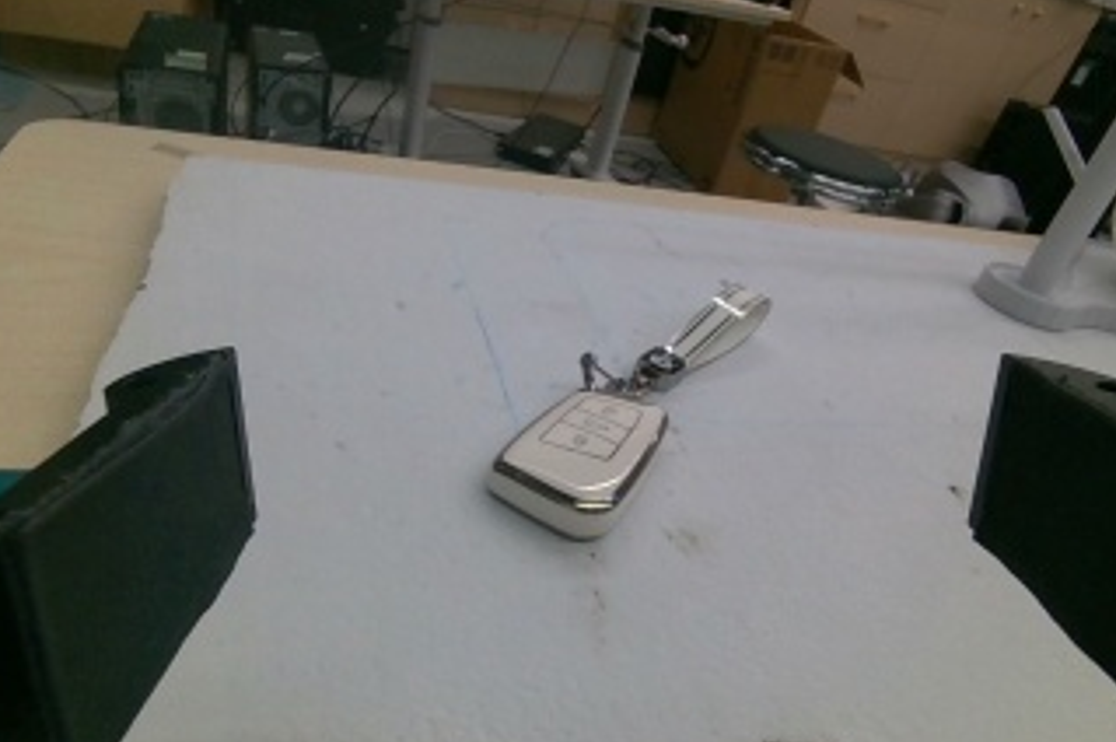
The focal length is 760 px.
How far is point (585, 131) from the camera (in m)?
2.57
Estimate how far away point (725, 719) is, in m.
0.19
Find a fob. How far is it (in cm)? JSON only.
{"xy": [568, 470], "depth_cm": 23.0}
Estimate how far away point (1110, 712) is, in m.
0.22
